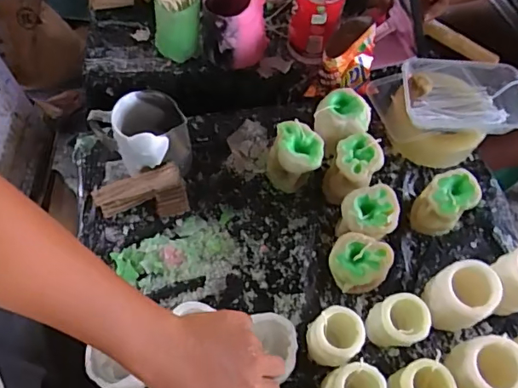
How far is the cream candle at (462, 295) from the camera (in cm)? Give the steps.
Opposite edges: (429, 311), (498, 276)
Physical span ≈ 8.9 cm
Apparent span = √((498 − 429)² + (311 − 276)²) = 77 px
Focal length ≈ 500 px
Depth = focal length × physical span / apparent span = 500 × 8.9 / 77 = 57.8 cm
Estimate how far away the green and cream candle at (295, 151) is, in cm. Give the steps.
Opposite edges: (295, 119), (295, 191)
Physical span ≈ 9.8 cm
Apparent span = 191 − 119 = 72 px
Depth = focal length × physical span / apparent span = 500 × 9.8 / 72 = 68.1 cm
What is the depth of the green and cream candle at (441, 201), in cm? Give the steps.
Opposite edges: (415, 231), (472, 174)
Physical span ≈ 10.5 cm
Apparent span = √((472 − 415)² + (231 − 174)²) = 81 px
Depth = focal length × physical span / apparent span = 500 × 10.5 / 81 = 64.8 cm
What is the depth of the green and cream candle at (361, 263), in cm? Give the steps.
Opposite edges: (328, 263), (393, 263)
Physical span ≈ 8.0 cm
Apparent span = 393 − 328 = 65 px
Depth = focal length × physical span / apparent span = 500 × 8.0 / 65 = 61.5 cm
